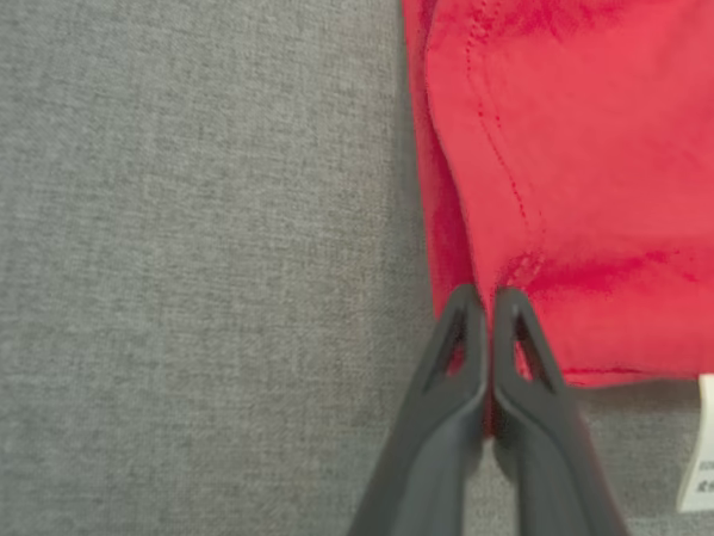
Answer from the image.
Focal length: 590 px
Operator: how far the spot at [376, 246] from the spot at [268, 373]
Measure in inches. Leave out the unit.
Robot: 1.5
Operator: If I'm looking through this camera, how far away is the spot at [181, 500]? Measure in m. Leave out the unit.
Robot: 0.116
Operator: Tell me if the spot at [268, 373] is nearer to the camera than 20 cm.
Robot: yes
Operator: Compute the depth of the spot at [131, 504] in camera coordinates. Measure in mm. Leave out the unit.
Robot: 114
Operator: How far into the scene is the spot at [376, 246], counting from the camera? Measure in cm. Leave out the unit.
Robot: 14.4
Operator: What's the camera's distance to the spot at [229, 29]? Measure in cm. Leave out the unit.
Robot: 16.0
